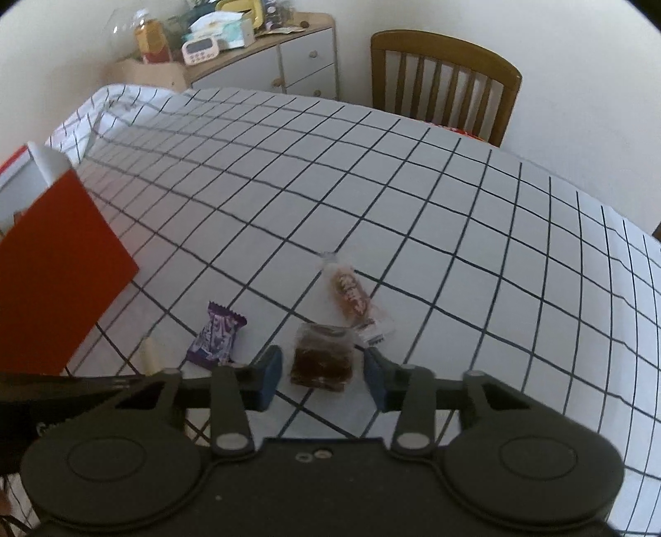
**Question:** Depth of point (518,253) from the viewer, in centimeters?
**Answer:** 20.8 centimeters

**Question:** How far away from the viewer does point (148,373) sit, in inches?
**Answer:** 6.7 inches

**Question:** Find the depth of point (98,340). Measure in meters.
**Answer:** 0.185 meters

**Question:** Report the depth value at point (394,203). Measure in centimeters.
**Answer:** 24.3 centimeters

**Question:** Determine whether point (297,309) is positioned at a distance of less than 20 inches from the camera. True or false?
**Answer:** true

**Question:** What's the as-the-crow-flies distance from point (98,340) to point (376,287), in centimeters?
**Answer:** 21.0 centimeters

